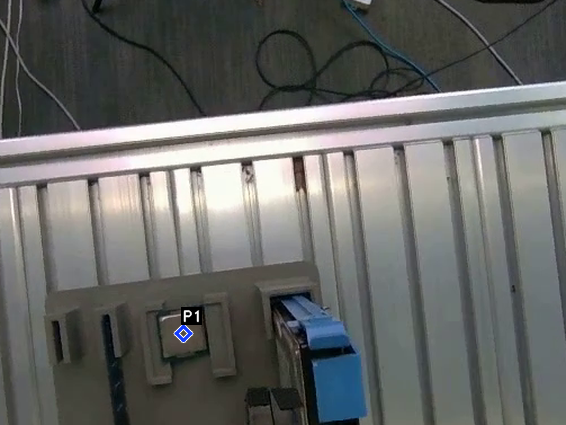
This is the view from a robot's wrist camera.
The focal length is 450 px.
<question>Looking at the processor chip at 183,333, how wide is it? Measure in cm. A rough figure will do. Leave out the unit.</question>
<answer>3</answer>
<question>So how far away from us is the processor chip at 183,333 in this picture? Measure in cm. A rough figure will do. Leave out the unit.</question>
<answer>32</answer>
